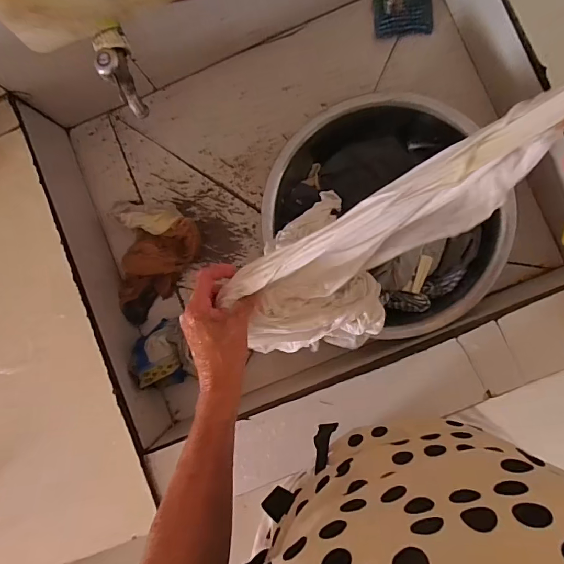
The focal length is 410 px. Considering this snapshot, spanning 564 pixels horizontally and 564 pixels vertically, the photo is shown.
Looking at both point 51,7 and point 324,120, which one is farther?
point 324,120

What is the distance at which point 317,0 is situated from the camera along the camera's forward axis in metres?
0.684

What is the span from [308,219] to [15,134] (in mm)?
439

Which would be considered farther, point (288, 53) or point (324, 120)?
point (288, 53)

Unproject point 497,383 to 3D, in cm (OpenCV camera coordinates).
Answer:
(27.6, 13.0, 52.9)

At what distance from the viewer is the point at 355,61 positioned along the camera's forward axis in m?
0.699

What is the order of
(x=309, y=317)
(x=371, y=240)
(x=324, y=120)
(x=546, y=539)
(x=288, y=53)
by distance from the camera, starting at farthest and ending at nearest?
(x=288, y=53), (x=324, y=120), (x=309, y=317), (x=371, y=240), (x=546, y=539)

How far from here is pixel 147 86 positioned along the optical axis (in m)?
0.710

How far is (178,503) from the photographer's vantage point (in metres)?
0.355

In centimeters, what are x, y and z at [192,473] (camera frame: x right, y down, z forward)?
(-8.0, 17.1, 37.0)

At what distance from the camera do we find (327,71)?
70.2 cm

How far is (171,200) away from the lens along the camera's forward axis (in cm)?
71.7

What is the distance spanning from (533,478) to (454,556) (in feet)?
0.237

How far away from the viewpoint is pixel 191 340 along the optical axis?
427 millimetres

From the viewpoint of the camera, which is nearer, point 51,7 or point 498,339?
point 51,7

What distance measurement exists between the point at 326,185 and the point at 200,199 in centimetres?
22.1

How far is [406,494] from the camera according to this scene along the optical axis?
240mm

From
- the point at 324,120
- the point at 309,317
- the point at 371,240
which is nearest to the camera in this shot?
the point at 371,240

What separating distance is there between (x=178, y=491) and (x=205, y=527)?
0.038 metres

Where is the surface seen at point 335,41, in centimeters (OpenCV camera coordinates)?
(9.0, -40.5, 69.7)

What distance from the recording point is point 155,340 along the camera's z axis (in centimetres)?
60.7

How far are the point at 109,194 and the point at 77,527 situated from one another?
2.359ft

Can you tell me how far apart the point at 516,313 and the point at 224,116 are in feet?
1.808
